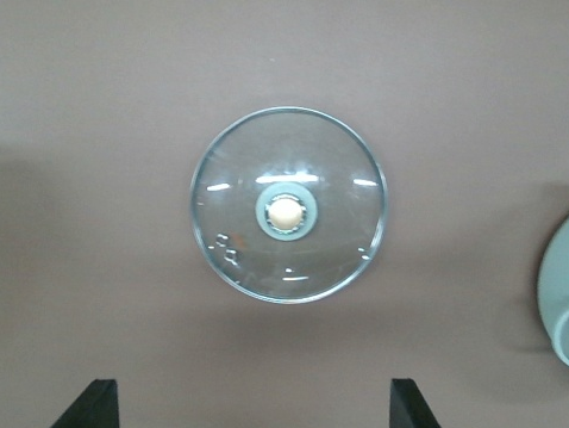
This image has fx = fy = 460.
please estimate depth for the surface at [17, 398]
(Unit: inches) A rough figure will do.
24 inches.

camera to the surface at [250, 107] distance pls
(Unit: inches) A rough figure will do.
22 inches.

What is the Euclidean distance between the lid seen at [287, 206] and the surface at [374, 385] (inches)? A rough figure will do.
10 inches.

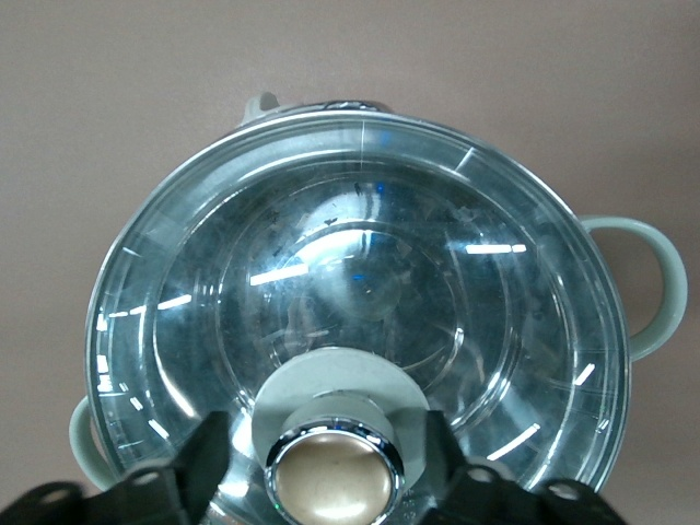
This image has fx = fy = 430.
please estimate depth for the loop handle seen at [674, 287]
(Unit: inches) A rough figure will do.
9 inches.

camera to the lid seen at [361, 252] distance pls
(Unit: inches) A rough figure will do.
8 inches.

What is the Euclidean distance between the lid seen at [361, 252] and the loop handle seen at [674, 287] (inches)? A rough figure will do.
7 inches.

